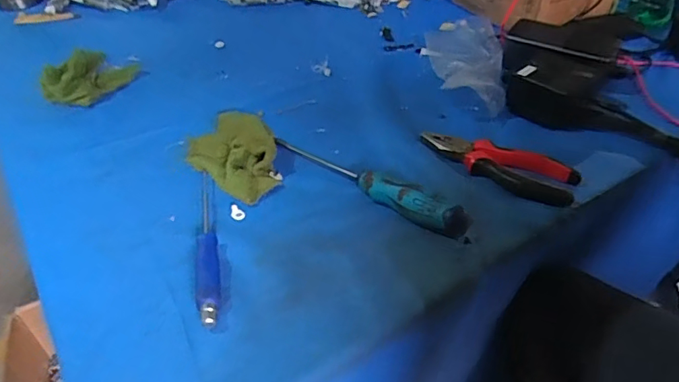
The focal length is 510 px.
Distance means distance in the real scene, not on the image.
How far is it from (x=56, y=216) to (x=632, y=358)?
22.76 inches

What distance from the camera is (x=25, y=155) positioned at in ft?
1.884

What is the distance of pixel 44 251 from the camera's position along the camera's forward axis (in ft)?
1.505

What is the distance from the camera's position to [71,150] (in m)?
0.585

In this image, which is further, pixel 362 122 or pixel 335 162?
pixel 362 122

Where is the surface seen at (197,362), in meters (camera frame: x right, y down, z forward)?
(-0.102, 0.123, 0.367)

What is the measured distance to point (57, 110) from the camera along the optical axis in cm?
64.2

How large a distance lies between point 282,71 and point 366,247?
1.122 ft

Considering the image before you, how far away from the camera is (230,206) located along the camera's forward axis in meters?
0.492

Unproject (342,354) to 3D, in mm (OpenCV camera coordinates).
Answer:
(2, 120, 376)

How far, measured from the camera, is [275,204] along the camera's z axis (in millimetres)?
496

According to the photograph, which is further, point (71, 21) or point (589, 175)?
point (71, 21)

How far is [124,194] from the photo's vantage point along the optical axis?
52.3 centimetres

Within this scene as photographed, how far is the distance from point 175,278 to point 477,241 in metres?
0.256

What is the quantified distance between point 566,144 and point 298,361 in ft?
1.205

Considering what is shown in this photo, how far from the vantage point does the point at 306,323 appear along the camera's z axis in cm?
38.5

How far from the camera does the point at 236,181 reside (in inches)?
19.70

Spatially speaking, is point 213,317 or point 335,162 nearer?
point 213,317

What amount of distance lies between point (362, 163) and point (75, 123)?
0.365 metres

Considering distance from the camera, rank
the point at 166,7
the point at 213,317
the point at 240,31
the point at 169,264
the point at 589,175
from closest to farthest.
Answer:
the point at 213,317 < the point at 169,264 < the point at 589,175 < the point at 240,31 < the point at 166,7

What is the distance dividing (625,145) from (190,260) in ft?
1.473

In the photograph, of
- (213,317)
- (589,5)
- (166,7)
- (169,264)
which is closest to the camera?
(213,317)

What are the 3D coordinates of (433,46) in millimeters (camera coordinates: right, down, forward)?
(129, -200, 707)
